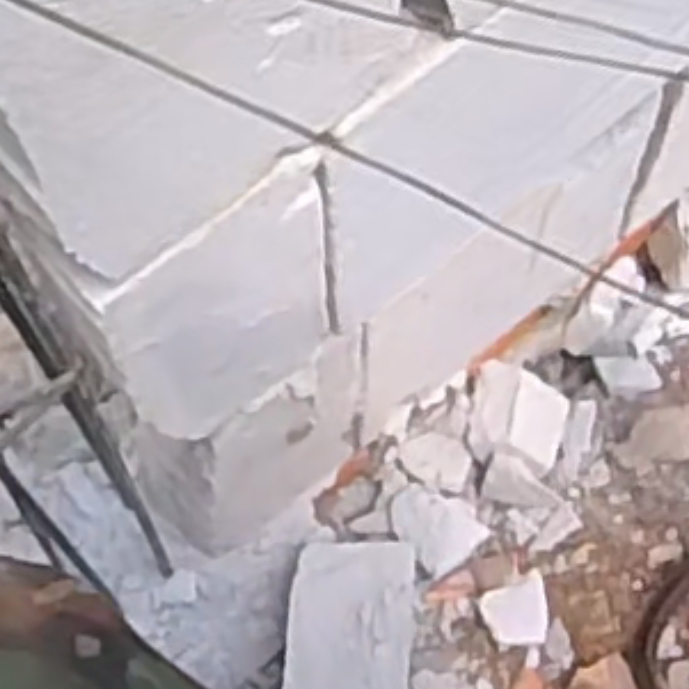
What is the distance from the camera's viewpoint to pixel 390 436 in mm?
988

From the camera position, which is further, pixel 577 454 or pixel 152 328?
pixel 577 454

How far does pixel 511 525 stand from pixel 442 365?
0.427 feet

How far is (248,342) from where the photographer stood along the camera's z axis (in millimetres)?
697

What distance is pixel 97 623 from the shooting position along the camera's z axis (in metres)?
0.47

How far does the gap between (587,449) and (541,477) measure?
0.04 metres

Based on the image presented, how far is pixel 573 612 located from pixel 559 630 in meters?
0.02

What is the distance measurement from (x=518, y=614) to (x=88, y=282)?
1.585ft

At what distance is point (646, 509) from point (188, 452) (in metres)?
0.35

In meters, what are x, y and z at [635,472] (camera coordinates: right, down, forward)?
(0.212, 0.094, 0.974)

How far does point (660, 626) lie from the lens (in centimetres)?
88.6

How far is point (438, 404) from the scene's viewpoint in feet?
3.29

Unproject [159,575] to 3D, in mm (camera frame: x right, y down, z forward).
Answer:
(-129, 161, 921)

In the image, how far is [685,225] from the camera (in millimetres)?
1041

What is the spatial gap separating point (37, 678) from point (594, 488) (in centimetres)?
60.2

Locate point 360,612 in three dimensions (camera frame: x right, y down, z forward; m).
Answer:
(0.010, 0.173, 0.854)

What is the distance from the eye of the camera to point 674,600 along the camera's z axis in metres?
0.90

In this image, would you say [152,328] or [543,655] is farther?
[543,655]

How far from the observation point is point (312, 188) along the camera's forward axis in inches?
24.41

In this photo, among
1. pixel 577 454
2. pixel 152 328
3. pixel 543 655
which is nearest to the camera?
pixel 152 328

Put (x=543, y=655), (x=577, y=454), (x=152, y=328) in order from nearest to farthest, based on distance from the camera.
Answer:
(x=152, y=328) → (x=543, y=655) → (x=577, y=454)

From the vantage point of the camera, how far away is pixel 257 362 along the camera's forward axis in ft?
2.38
